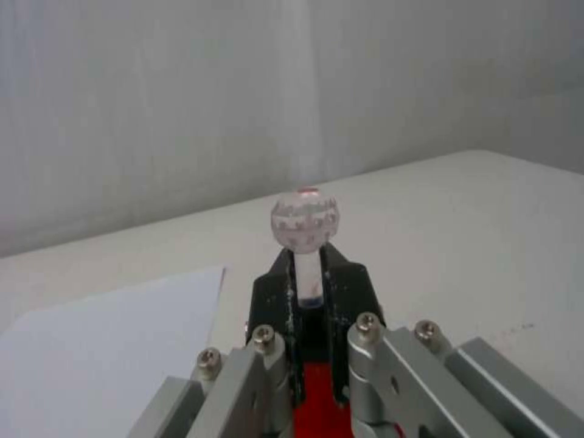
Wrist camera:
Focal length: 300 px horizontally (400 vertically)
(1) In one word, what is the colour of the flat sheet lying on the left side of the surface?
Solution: White
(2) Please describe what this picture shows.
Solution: A robotic gripper with black fingertips appears to hold a translucent, round-headed object with a stem above a pale surface, with a white sheet lying to the left and a plain wall behind.
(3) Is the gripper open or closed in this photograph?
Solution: The gripper appears to be closed around an object.
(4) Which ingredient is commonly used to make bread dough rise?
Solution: Yeast
(5) what is distance between the knob @ (305, 222) and the spot at pixel (282, 309)
Measure in inches.
Solution: 1.1 in.
(6) how far away is the knob @ (305, 222) from the camera in this shot
Measure in inches.
Solution: 4.4 in.
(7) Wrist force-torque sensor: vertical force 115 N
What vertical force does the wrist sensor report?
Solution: 115 N
